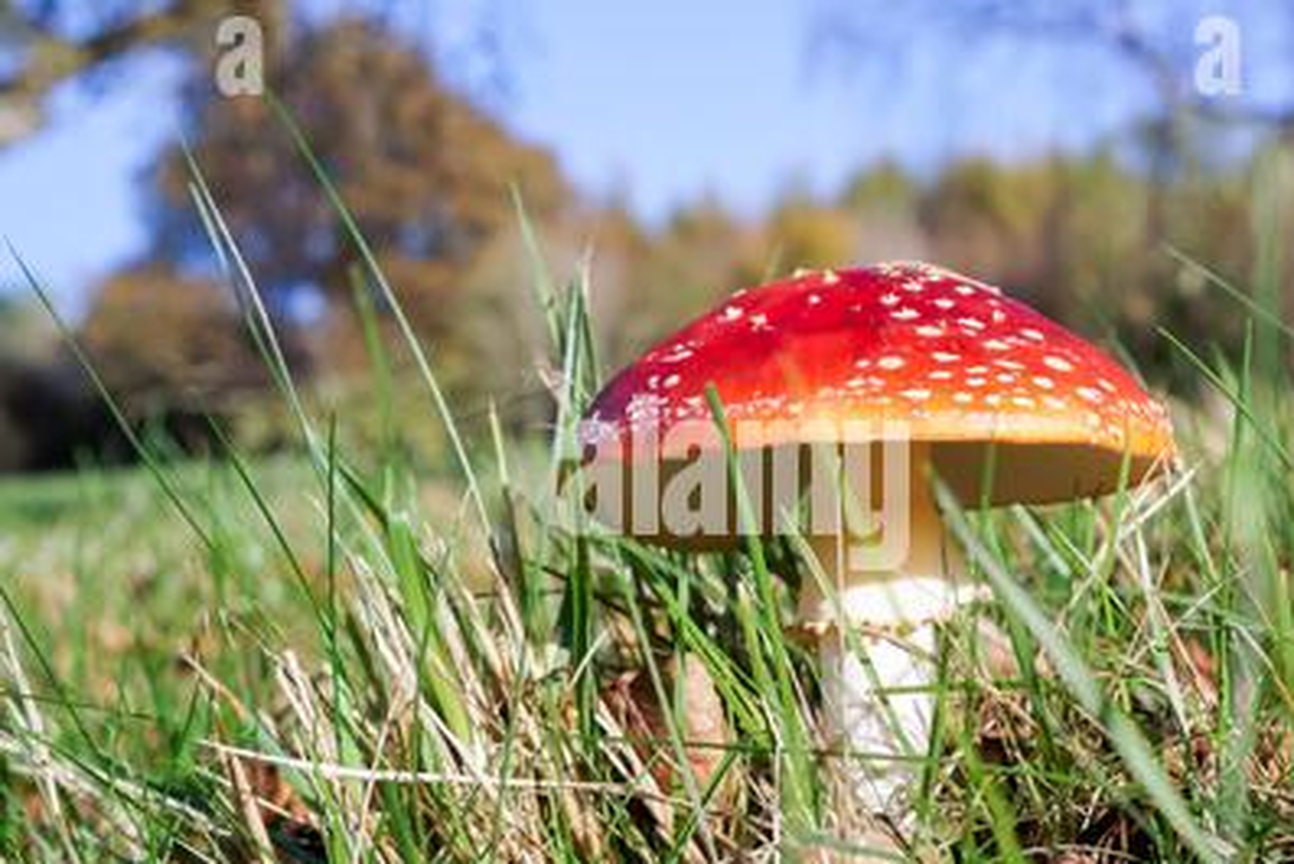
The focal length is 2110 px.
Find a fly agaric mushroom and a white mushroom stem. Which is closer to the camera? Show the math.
Fly agaric mushroom: pixel (881, 405), depth ≈ 40.1 cm
White mushroom stem: pixel (881, 650), depth ≈ 48.1 cm
Depths: 40.1 < 48.1
Closer to the camera: fly agaric mushroom
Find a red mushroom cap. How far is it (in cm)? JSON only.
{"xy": [894, 379], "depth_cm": 40.5}
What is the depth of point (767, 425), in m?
0.402
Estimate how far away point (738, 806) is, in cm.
40.7
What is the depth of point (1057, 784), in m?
0.396
